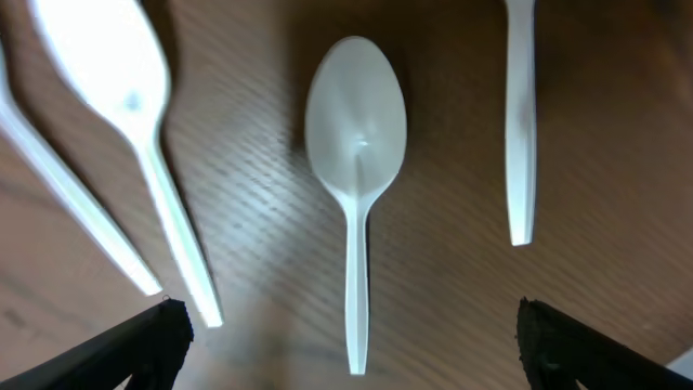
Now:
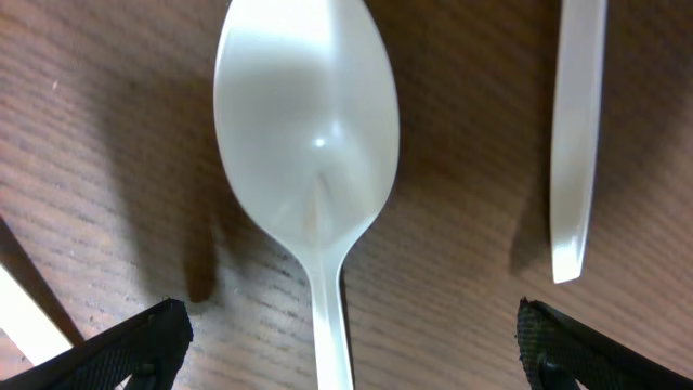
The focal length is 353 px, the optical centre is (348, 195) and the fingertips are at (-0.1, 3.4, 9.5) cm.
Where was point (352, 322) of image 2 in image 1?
[371, 259]
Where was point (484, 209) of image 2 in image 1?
[461, 188]
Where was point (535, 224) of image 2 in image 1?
[496, 202]
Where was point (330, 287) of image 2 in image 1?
[359, 232]
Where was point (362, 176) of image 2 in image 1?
[382, 159]
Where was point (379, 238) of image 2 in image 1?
[391, 200]
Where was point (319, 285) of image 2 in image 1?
[353, 230]
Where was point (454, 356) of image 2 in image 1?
[439, 293]
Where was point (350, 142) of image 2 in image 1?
[377, 138]
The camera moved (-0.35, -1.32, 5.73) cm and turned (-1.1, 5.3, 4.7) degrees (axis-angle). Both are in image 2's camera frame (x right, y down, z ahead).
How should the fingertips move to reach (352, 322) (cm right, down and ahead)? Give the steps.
Same point in image 1: (371, 259)
Lens distortion: small
Corrected for the turn = (371, 259) rotated by (1.1, -5.3, -4.7) degrees = (343, 251)
Disparity in y = 251 - 322 = -71 px
Pixels from centre = 251 - 195 = 56 px
Depth = (focal length * move down - pixels from centre * move ahead) / disparity = (353 * (-1.32) - 56 * 5.73) / (-71) = (-465.96 - 320.88) / (-71) = -786.84 / (-71) = 11.1 cm
Right of the camera = (x - centre x) * depth / focal length = (352 - 348) * 11.1 / 353 = 0.1 cm
Down from the camera = (y - centre y) * depth / focal length = (322 - 195) * 11.1 / 353 = 4.0 cm
Offset = (right, down, depth) - fingertips = (0.1, 4.0, 11.1) - (-0.1, 3.4, 9.5) = (0.2, 0.6, 1.6) cm
If I closed now, would that point be between the fingertips? maybe
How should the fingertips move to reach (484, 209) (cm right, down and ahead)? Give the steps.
Same point in image 1: (461, 188)
Lens distortion: small
Corrected for the turn = (461, 188) rotated by (1.1, -5.3, -4.7) degrees = (425, 174)
Disparity in x = 425 - 484 = -59 px
Pixels from centre = 425 - 348 = 77 px
Depth = (focal length * move right - pixels from centre * move ahead) / disparity = (353 * (-0.35) - 77 * 5.73) / (-59) = (-123.55 - 441.21) / (-59) = -564.76 / (-59) = 9.6 cm
Right of the camera = (x - centre x) * depth / focal length = (484 - 348) * 9.6 / 353 = 3.7 cm
Down from the camera = (y - centre y) * depth / focal length = (209 - 195) * 9.6 / 353 = 0.4 cm
Offset = (right, down, depth) - fingertips = (3.7, 0.4, 9.6) - (-0.1, 3.4, 9.5) = (3.8, -3.0, 0.1) cm
If I closed now, would that point be between the fingertips? no
